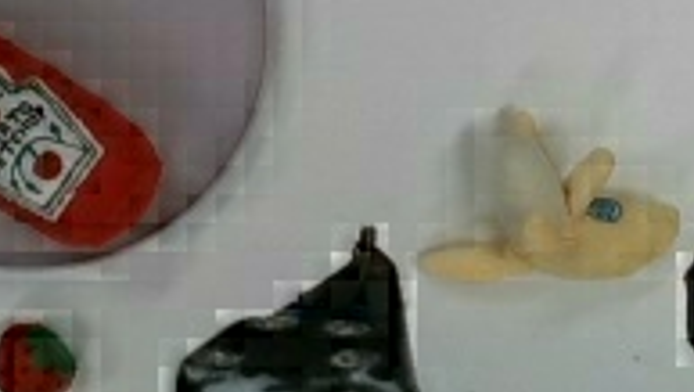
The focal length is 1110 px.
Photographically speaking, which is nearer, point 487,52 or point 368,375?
point 368,375

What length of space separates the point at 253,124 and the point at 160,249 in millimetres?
81

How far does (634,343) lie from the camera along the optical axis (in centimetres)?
59.4

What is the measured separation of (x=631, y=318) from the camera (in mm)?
593

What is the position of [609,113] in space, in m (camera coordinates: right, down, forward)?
(0.138, -0.044, 0.583)

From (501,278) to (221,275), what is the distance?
0.146m

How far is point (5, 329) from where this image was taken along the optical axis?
581 millimetres

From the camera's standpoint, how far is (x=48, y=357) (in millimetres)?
570

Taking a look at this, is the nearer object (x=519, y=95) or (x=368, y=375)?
(x=368, y=375)

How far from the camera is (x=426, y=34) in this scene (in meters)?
0.577

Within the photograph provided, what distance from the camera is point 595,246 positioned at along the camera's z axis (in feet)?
1.920

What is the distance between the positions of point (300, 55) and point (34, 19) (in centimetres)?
13.8

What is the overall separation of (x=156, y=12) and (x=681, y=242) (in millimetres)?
300

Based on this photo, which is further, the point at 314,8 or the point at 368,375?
the point at 314,8

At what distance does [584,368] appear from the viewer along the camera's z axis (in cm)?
59.4

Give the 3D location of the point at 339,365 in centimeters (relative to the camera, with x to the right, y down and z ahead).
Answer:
(-0.1, 1.8, 12.2)

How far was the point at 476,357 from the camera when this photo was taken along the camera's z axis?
592 mm

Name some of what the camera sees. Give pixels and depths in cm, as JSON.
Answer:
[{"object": "banana", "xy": [551, 224], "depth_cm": 58.2}]
